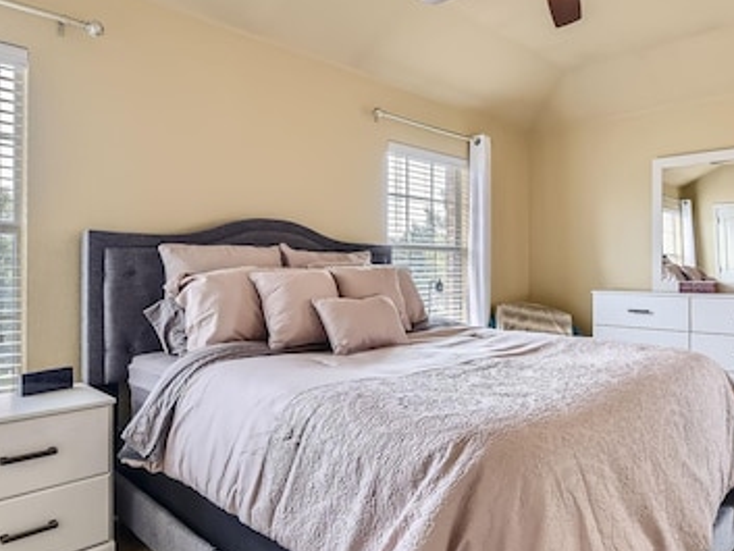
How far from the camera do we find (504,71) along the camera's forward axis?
4.20 m

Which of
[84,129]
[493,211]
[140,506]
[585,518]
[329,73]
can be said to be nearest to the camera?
[585,518]

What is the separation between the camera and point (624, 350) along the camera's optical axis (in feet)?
6.87

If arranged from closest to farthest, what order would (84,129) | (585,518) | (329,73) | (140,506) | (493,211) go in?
(585,518) → (140,506) → (84,129) → (329,73) → (493,211)

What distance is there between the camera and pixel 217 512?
72.3 inches

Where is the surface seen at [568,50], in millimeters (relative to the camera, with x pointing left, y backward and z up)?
(-1550, -4017, 1709)

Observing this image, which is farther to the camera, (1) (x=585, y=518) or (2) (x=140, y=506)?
(2) (x=140, y=506)

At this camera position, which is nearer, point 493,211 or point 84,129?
point 84,129

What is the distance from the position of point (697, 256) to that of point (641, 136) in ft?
3.62

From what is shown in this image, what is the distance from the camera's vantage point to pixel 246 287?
2.60 m

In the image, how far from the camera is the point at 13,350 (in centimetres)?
265

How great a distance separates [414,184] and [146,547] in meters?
2.84

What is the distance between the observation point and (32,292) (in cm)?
267

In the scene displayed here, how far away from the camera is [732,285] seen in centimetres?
371

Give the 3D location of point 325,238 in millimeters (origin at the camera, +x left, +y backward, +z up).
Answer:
(223, -3560, 235)

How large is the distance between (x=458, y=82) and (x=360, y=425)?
341cm

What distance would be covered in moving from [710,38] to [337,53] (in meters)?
2.55

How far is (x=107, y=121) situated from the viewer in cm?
284

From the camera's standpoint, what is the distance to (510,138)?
4943mm

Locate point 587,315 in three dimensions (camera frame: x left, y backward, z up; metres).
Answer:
(-1.99, -4.71, -0.35)

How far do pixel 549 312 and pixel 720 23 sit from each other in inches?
95.3

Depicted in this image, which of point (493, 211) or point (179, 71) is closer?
point (179, 71)

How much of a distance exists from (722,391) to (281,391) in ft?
5.15
